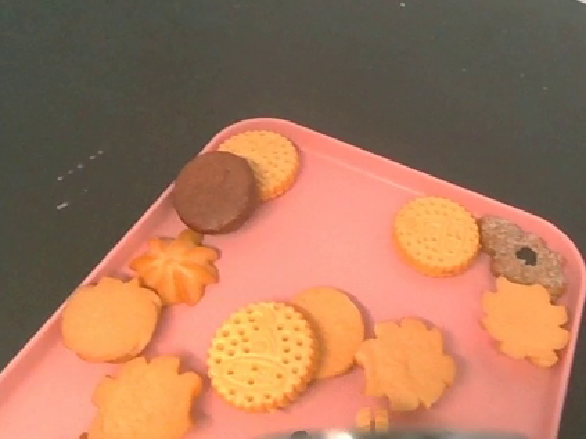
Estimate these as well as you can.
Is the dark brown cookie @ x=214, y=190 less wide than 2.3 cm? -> No
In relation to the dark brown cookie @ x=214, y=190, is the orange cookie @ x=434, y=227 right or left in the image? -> Right
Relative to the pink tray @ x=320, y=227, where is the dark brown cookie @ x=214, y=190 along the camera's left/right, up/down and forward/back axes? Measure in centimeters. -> Left by 5 cm, up by 2 cm, back by 2 cm
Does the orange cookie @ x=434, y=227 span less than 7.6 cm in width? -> Yes
